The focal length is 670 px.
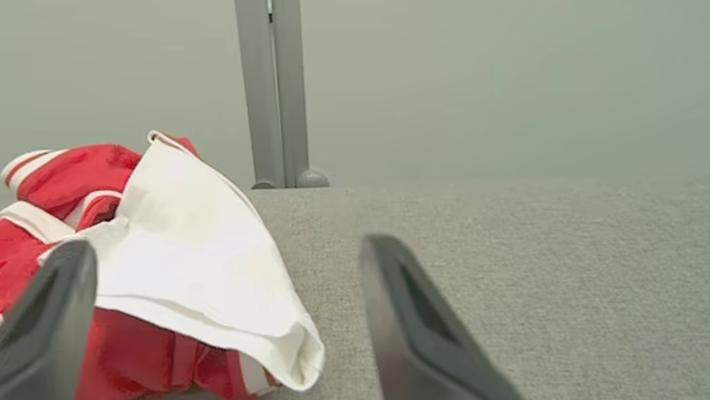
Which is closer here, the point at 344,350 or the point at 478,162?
the point at 344,350

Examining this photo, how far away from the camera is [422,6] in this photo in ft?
2.52

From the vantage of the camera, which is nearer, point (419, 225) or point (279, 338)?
point (279, 338)

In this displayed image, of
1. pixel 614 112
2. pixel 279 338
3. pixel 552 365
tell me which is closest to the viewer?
pixel 279 338

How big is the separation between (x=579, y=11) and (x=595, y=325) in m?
0.52

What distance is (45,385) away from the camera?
0.08m

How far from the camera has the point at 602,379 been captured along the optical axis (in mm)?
314

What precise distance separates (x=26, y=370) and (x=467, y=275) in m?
0.33

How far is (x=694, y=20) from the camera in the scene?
78.2 centimetres

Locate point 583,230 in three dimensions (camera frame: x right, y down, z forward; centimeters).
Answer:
(13.4, 1.9, 44.0)

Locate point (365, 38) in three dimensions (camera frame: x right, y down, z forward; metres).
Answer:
(0.011, -0.183, 0.782)

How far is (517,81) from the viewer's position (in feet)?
2.65

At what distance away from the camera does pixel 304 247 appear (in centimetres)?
41.6

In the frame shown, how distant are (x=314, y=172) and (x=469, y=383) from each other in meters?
0.78

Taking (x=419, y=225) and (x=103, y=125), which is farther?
(x=103, y=125)

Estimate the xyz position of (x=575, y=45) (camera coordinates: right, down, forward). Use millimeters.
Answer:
(232, -167, 790)

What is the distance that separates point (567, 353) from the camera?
0.33 m

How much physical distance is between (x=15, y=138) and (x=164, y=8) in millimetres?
271

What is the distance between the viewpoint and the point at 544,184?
0.51m

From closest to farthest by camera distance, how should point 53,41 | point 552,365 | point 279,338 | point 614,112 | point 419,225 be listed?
point 279,338 < point 552,365 < point 419,225 < point 53,41 < point 614,112

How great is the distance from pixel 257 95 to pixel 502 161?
30.0 cm

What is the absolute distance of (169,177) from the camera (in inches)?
12.30

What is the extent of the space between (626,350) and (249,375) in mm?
171
